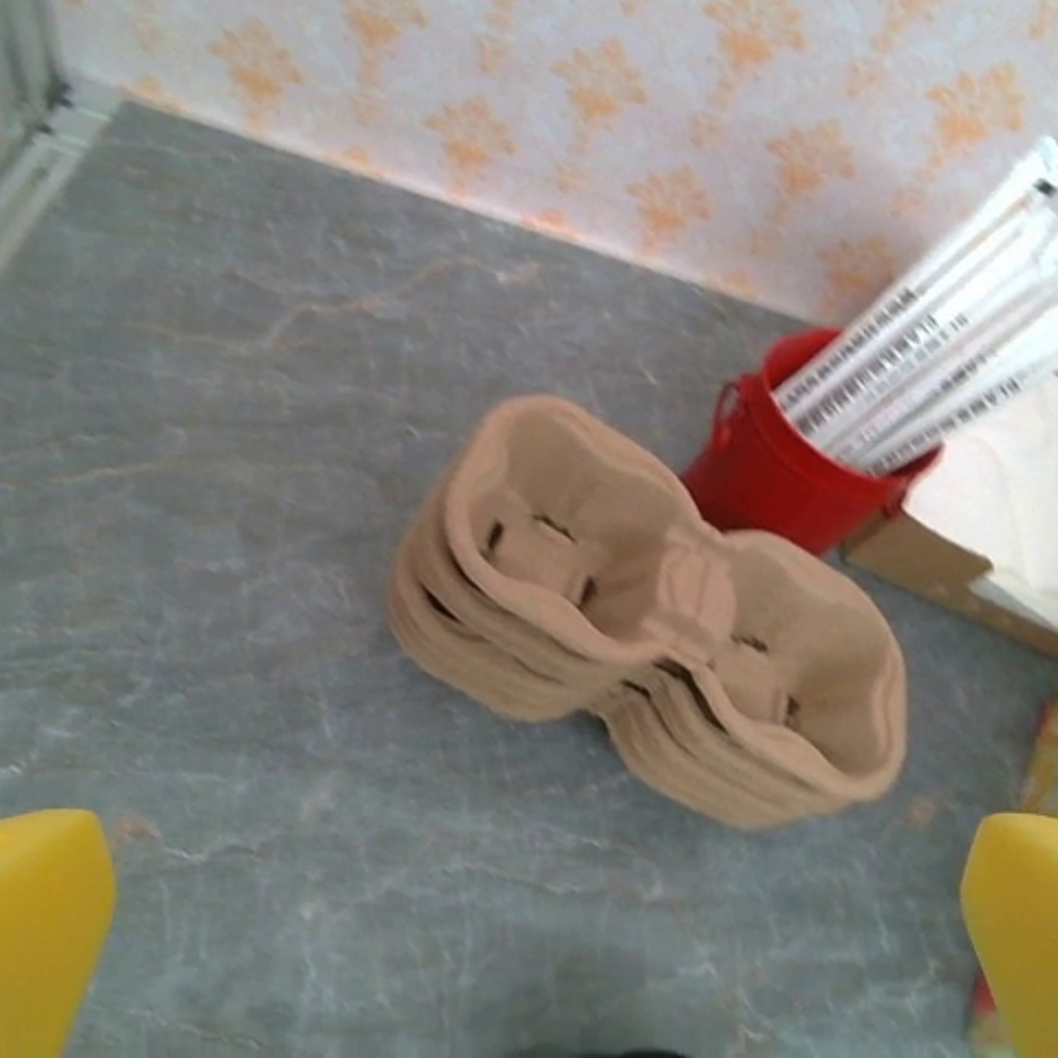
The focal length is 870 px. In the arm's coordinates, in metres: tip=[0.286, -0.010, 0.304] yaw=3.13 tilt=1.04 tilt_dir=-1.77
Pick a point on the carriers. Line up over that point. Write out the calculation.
Carriers: pixel (644, 638)
Going straight down, the gripper lands at: (315, 1008)
Offset right in the image ≈ 0.099 m
Offset up in the image ≈ 0.119 m
Image right, in the arm's axes = (cos(yaw), sin(yaw)) = (cos(3.13), sin(3.13)) = (-1.000, 0.012)
Image up, in the arm's axes = (-sin(yaw), cos(yaw)) = (-0.012, -1.000)
Move = offset right × image right + offset up × image up = 0.099 × (-1.000, 0.012) + 0.119 × (-0.012, -1.000) = (-0.100, -0.118) m
New position = tip + move = (0.286, -0.010) + (-0.100, -0.118) = (0.186, -0.128) m
Length of the move = √((-0.100)² + (-0.118)²) = 0.155 m
Lined up before the move (within 0.02 m)? 0.155 ≥ 0.02, so no
